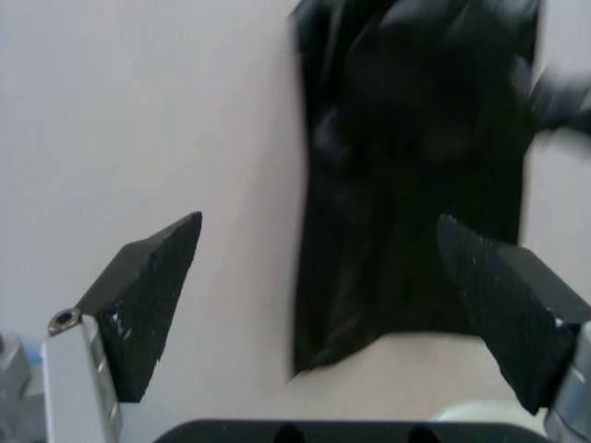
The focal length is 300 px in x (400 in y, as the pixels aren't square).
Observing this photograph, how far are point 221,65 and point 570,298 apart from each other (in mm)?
351

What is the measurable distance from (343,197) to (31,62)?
35.2 centimetres

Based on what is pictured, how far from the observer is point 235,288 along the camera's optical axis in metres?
0.41

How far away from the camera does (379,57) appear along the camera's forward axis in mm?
329

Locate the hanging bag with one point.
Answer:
(416, 176)

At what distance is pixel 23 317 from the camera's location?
344mm

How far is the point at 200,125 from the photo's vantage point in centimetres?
35.7

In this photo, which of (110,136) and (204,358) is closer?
(110,136)

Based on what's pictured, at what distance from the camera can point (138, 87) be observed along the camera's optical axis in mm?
332

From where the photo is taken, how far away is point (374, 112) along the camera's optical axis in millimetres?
346

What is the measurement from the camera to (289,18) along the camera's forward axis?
36.0cm

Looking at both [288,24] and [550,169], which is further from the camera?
[550,169]

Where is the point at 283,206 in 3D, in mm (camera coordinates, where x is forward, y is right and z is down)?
(402, -13, -17)

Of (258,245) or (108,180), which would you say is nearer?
(108,180)

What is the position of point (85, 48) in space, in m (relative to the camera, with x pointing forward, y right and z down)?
(0.313, -0.219, -0.138)

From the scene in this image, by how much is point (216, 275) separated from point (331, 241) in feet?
0.51

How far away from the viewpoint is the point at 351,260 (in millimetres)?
400

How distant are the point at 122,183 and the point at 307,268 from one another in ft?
0.78
